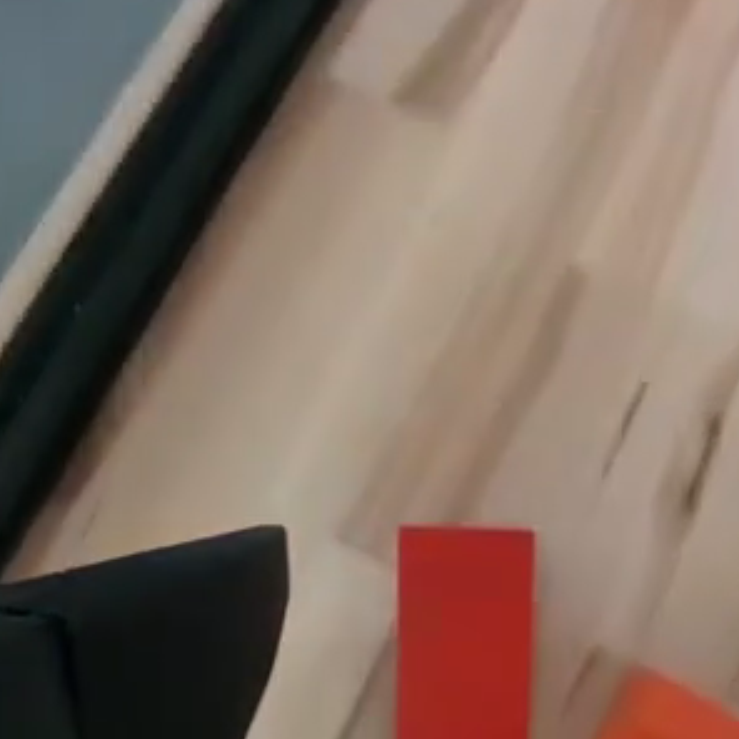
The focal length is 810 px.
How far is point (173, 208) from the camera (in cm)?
21.0
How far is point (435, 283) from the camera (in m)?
0.211
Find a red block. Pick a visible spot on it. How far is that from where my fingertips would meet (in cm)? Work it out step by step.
Where the fingertips would meet: pixel (525, 561), depth: about 11.0 cm
Red block: pixel (468, 565), depth: about 17.0 cm
Ahead = object depth - fingertip depth = 17.0 - 11.0 = 6.0 cm
Right of the fingertips: about -0.6 cm
Down from the fingertips: about 1.2 cm
Total distance = sqrt(ahead^2 + right^2 + down^2) = sqrt(6.0^2 + (-0.6)^2 + 1.2^2) = 6.1 cm
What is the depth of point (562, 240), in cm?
21.1
